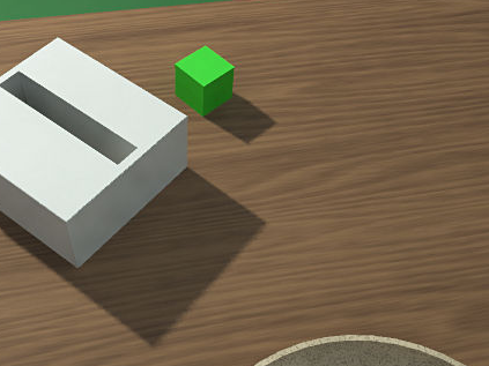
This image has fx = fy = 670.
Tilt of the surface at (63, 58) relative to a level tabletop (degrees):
0
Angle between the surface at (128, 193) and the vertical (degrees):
0
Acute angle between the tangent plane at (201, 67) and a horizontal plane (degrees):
0
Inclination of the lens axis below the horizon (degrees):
51
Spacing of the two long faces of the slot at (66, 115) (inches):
0.9
